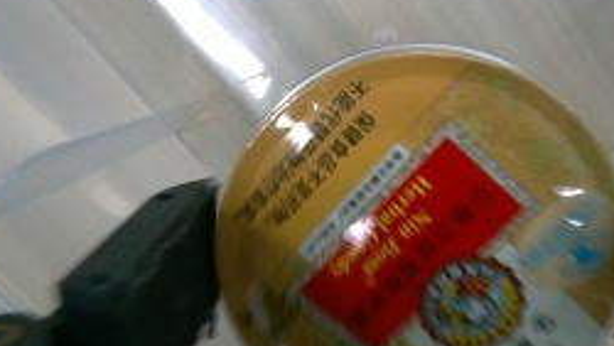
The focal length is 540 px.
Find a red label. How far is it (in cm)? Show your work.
Location: (448, 209)
Edges: (334, 318), (484, 172)
Apparent span = √((484 − 334)² + (318 − 172)²) = 209 px
Physical span ≈ 3.2 cm
Depth = focal length × physical span / apparent span = 540 × 3.2 / 209 = 8.3 cm
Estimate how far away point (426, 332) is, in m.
0.083
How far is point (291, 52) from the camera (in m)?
0.158
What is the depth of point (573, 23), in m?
0.157
